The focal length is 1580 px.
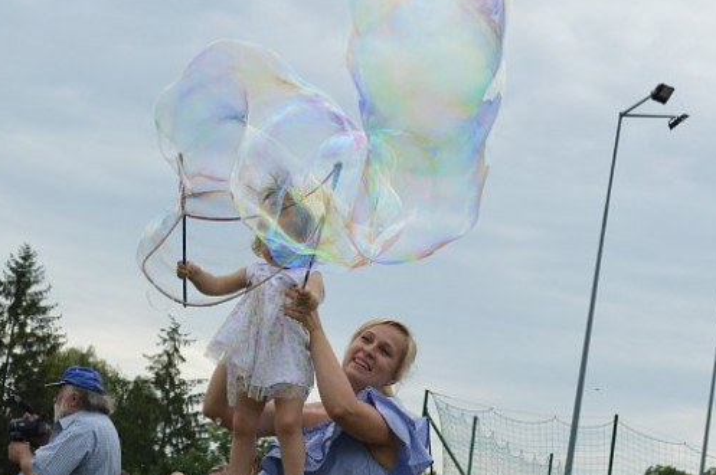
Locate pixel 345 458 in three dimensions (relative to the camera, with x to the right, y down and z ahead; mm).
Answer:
(-42, 694, 5012)

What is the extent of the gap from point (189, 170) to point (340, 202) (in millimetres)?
593

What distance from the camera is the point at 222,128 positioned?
6075 millimetres

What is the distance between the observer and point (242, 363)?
486cm

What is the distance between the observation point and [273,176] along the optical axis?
5.66m

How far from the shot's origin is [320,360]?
15.6ft

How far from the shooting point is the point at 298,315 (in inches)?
189

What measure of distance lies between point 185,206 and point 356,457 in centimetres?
120

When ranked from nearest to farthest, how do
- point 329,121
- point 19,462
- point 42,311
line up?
point 329,121 → point 19,462 → point 42,311

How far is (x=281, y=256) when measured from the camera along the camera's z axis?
534cm

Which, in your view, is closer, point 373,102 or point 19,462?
point 373,102

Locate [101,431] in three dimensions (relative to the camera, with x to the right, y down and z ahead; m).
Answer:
(-1.41, 1.07, 8.74)

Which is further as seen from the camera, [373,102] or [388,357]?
[373,102]

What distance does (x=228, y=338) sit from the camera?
4.93m

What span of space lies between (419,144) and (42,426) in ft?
12.5

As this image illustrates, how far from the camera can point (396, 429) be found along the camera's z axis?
4.98 metres

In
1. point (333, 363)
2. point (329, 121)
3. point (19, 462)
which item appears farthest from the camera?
point (19, 462)

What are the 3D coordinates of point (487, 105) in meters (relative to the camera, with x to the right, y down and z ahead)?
(0.54, -0.55, 6.64)

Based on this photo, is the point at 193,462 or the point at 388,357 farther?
the point at 193,462

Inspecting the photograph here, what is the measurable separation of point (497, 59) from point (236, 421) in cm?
230

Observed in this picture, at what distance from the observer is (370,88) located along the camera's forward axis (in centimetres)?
648

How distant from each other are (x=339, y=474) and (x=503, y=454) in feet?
52.1

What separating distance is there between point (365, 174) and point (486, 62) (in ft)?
2.85
